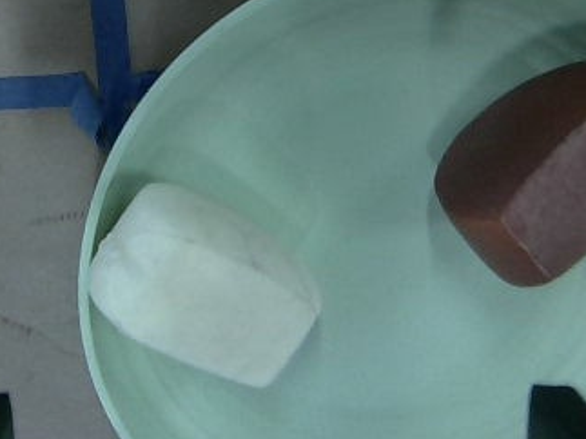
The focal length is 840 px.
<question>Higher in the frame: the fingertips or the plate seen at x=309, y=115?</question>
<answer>The plate seen at x=309, y=115 is higher in the frame.</answer>
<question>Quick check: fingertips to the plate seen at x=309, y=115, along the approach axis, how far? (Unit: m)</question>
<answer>Approx. 0.096 m.</answer>
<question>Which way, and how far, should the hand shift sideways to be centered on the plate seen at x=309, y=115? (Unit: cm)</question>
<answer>Estimate: 2.0 cm right.</answer>
